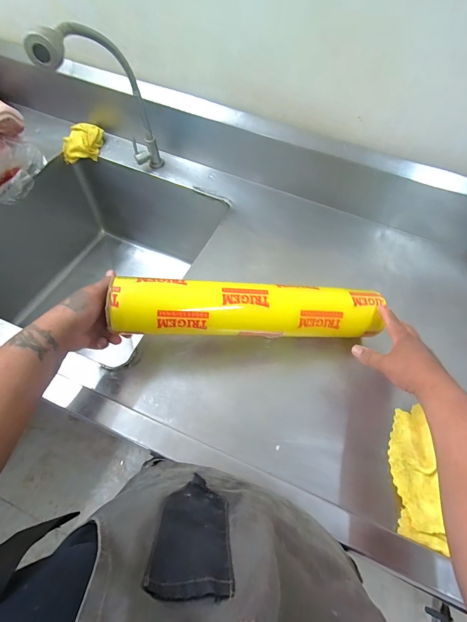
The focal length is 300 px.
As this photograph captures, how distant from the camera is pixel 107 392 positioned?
494mm

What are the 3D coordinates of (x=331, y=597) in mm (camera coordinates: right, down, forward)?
(77, 226, 233)

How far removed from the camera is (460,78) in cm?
53.7

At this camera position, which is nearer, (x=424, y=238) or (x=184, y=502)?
(x=184, y=502)

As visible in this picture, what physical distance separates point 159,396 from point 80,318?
0.596 feet

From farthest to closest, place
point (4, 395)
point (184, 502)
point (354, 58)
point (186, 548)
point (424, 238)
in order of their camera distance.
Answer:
1. point (424, 238)
2. point (354, 58)
3. point (4, 395)
4. point (184, 502)
5. point (186, 548)

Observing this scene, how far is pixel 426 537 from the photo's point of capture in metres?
0.398

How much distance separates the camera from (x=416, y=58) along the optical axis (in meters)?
0.551

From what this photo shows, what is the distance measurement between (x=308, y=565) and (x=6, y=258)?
0.947m

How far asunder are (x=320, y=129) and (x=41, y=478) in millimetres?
1500

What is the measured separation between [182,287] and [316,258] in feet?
1.156

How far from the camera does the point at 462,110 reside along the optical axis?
0.559 metres

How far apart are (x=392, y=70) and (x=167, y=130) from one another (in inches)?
21.55

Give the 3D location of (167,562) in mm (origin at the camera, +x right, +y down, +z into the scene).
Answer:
(-48, 184, 216)

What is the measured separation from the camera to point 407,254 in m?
0.722

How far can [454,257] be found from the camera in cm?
70.8

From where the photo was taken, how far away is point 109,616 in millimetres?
161

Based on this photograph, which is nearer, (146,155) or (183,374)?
(183,374)

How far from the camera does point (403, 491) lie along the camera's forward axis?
43.2 cm

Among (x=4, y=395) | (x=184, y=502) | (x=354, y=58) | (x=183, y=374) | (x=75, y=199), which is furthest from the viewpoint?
(x=75, y=199)

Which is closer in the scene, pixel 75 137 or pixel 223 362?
pixel 223 362

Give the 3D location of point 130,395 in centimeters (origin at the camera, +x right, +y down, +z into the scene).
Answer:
(-17.1, 14.0, 49.1)

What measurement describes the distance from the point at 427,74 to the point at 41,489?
1.678 metres
